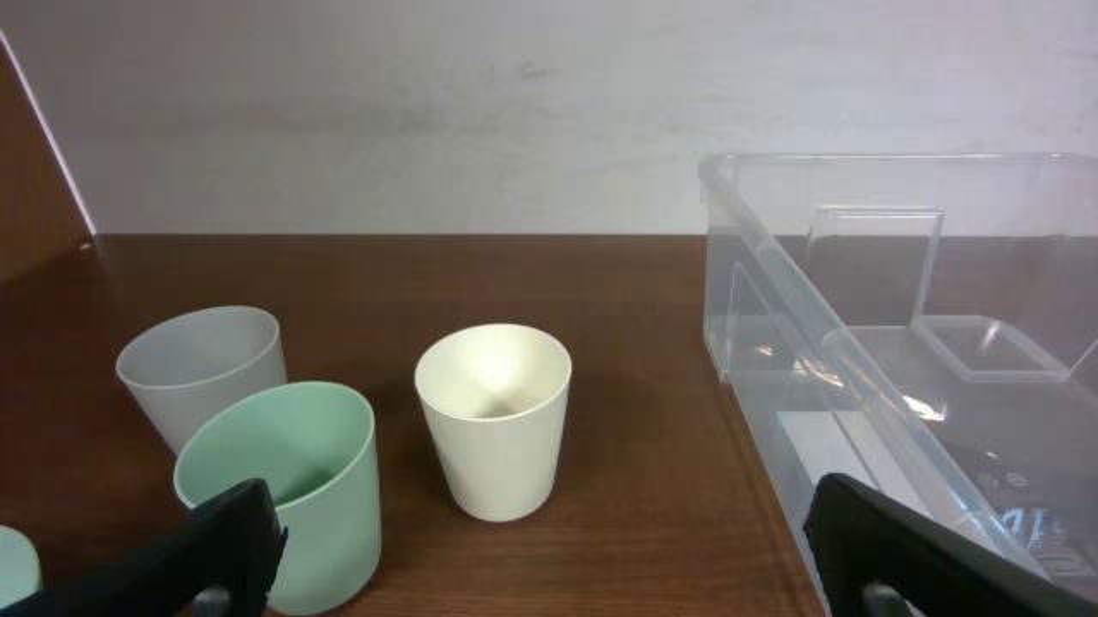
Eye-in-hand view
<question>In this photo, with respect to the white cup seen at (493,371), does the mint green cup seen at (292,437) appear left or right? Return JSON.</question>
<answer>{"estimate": "left"}</answer>
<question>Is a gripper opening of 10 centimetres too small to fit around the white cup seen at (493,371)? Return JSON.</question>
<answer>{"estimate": false}</answer>
